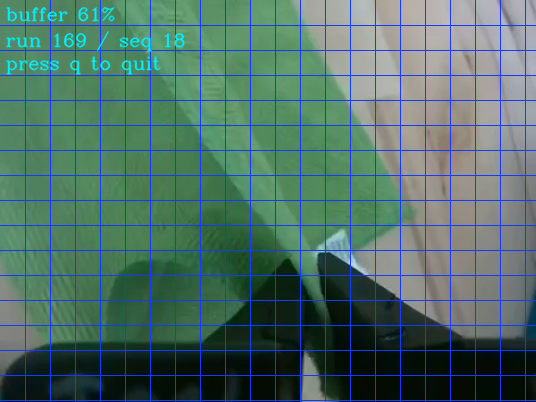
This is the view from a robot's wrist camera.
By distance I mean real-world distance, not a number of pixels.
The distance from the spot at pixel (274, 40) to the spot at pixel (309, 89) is 2.7 cm.
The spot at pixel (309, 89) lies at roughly 16.2 cm from the camera.
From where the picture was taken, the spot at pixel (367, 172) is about 16.2 cm away.
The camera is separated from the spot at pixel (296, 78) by 16.1 cm.
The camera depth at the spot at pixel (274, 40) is 16.2 cm.
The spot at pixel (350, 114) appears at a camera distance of 16.4 cm.
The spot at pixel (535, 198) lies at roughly 18.0 cm from the camera.
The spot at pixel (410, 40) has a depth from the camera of 17.7 cm.
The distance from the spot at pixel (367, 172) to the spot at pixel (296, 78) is 5.3 cm.
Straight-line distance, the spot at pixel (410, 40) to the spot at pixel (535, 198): 10.2 cm.
